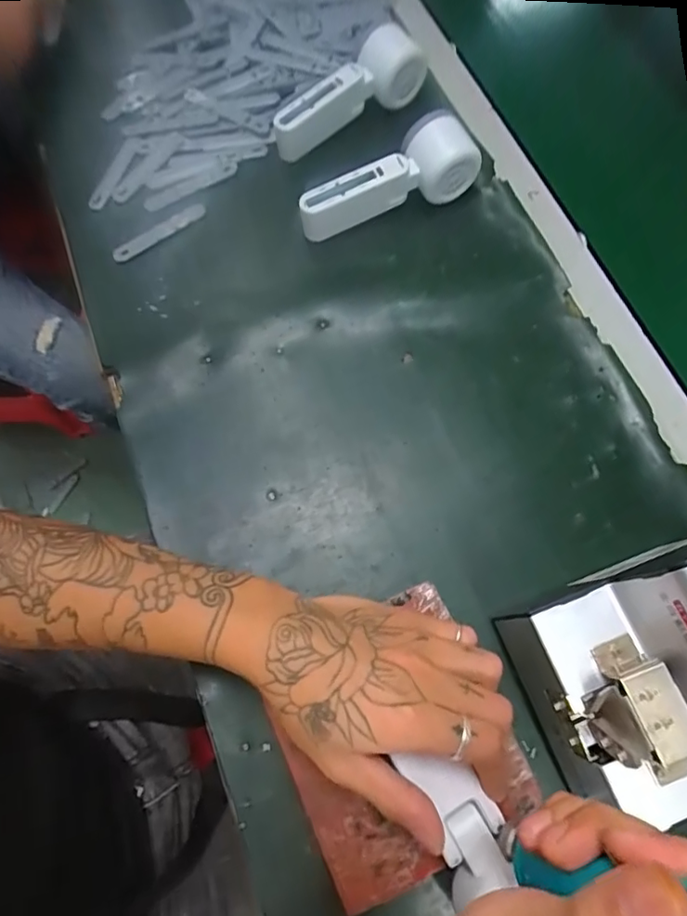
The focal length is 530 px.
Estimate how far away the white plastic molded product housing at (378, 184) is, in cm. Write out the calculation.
Endpoints: (310, 241), (471, 137)
Actual size ≈ 17.0 cm
Size in the image = √((471 − 310)² + (241 − 137)²) = 192 px
Depth = focal length × actual size ÷ size in the image = 530 × 17.0 ÷ 192 = 46.9 cm
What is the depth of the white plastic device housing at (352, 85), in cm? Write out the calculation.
Endpoints: (282, 160), (417, 44)
Actual size ≈ 17.5 cm
Size in the image = √((417 − 282)² + (160 − 44)²) = 178 px
Depth = focal length × actual size ÷ size in the image = 530 × 17.5 ÷ 178 = 52.1 cm
